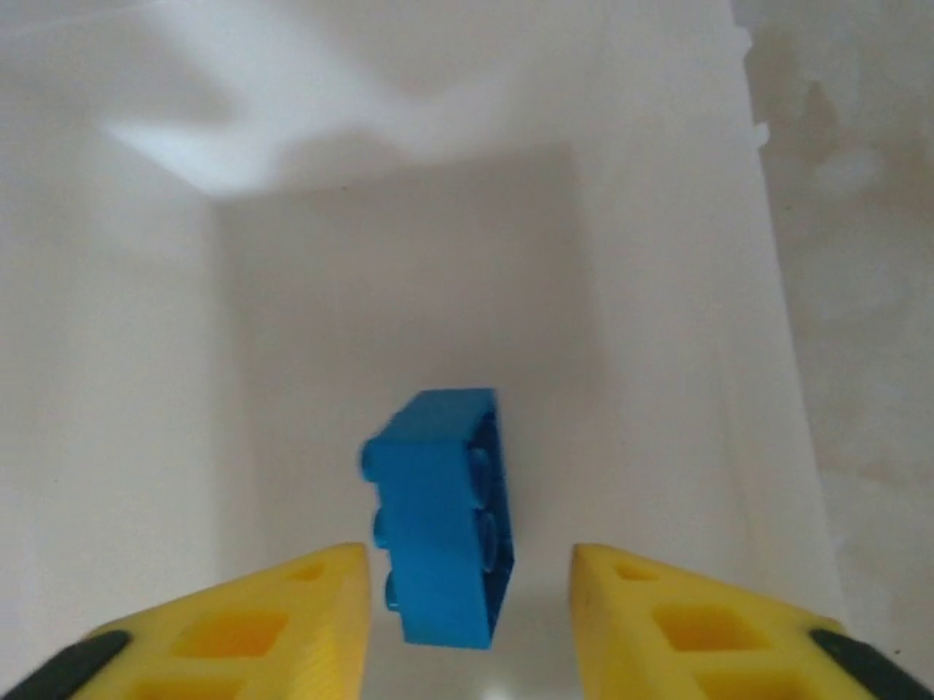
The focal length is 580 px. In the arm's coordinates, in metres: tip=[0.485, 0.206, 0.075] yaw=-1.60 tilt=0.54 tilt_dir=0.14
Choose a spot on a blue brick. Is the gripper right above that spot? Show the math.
Blue brick: at (437, 511)
Spot straight below the gripper: (479, 544)
Gap right in the picture ~ -0.009 m
Gap up in the picture ~ 0.007 m
Picture right, in the arm's axes = (cos(yaw), sin(yaw)) = (cos(-1.60), sin(-1.60)) = (-0.029, -1.000)
Picture up, in the arm's axes = (-sin(yaw), cos(yaw)) = (1.000, -0.029)
Move = gap right * picture right + gap up * picture up = -0.009 * (-0.029, -1.000) + 0.007 * (1.000, -0.029) = (0.007, 0.009) m
Goal = tip + move = (0.485, 0.206) + (0.007, 0.009) = (0.492, 0.215) m
Distance to move = sqrt(0.007**2 + 0.009**2) = 0.011 m
Lined up (within 0.02 m)? 0.011 < 0.02, so yes
